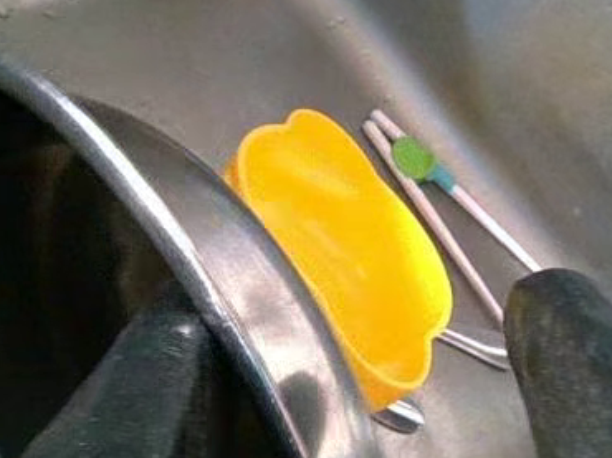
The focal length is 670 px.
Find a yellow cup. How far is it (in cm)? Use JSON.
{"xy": [353, 247], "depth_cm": 27.7}
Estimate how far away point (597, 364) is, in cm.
7.1
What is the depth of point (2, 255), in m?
0.166
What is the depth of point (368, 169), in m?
0.293
